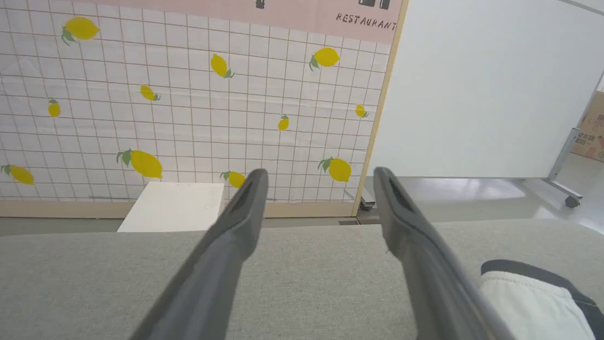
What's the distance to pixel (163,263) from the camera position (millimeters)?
298
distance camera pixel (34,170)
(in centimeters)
71.4
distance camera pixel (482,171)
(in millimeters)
1195
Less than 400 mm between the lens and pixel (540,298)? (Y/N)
Y
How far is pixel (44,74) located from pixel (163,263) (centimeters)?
63.7
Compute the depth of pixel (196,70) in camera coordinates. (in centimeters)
66.3
